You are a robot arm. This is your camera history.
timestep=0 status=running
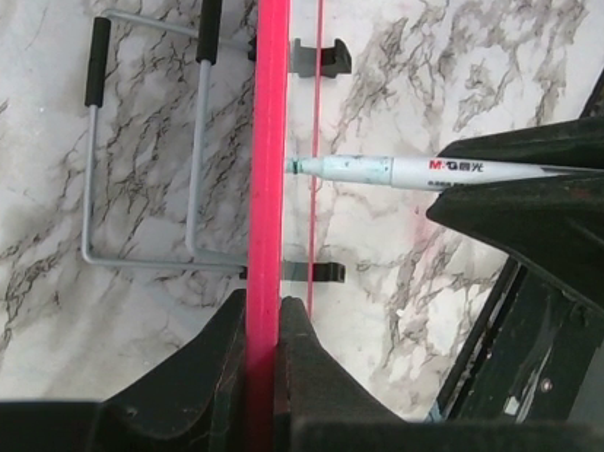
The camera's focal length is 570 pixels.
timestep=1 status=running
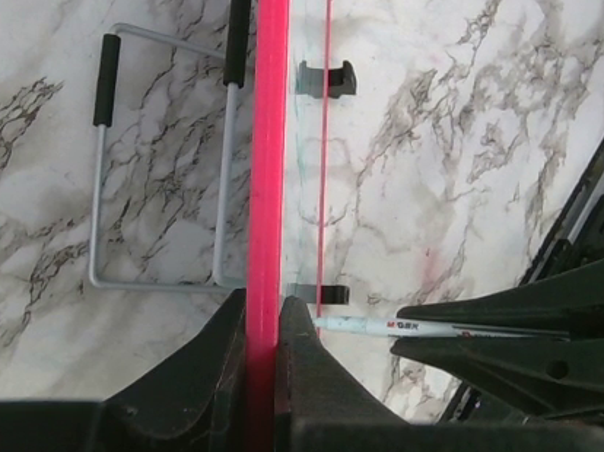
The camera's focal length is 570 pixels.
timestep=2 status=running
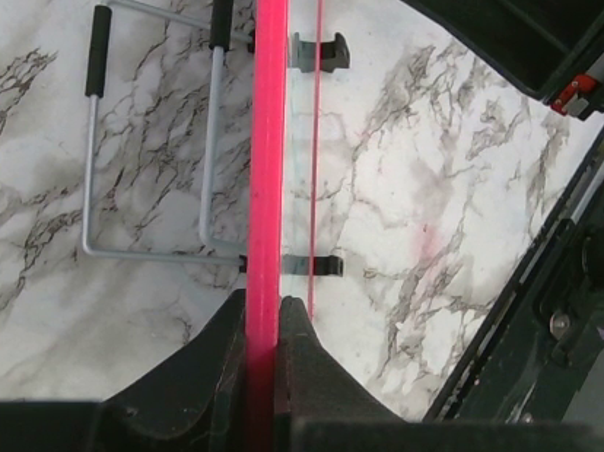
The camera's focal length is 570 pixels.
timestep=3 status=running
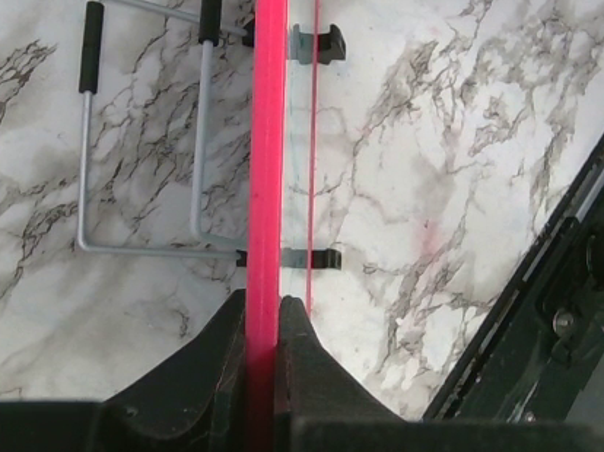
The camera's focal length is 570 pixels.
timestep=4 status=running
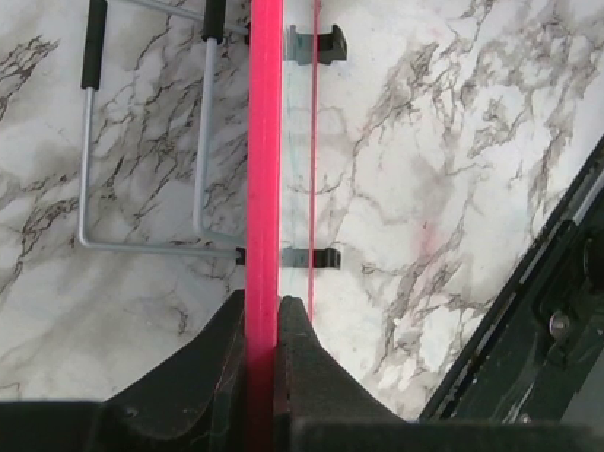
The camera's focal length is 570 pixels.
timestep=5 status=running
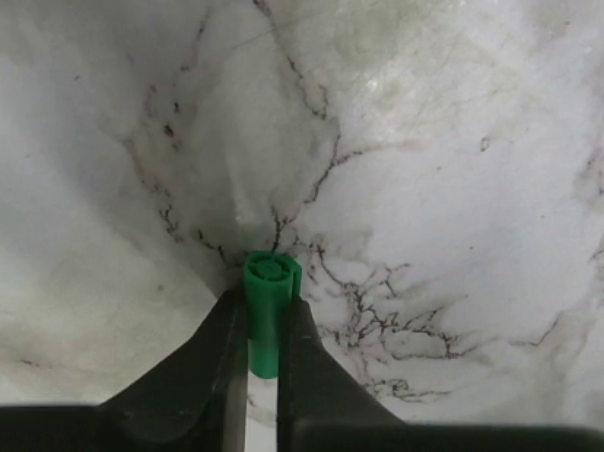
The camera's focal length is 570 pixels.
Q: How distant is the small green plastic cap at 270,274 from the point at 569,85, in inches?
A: 3.0 in
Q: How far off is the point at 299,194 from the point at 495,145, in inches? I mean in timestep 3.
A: 8.5 in
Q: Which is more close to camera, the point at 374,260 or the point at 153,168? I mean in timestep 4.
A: The point at 153,168
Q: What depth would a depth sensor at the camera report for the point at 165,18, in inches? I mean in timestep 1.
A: 13.8 in
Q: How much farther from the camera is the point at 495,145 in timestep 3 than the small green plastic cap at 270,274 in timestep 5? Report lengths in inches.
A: 15.3 in
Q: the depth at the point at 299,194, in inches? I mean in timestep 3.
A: 16.0 in
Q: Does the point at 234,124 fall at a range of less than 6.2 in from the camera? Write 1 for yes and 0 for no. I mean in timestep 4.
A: 0
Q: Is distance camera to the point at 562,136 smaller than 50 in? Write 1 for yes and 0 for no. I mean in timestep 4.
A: 1
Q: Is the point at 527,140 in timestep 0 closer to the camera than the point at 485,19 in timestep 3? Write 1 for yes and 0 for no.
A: 1
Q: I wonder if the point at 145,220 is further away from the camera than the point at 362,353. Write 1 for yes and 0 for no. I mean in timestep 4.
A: 0
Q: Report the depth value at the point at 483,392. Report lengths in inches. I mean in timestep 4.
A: 19.9 in
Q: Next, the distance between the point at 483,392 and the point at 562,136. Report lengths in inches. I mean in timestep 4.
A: 10.6 in
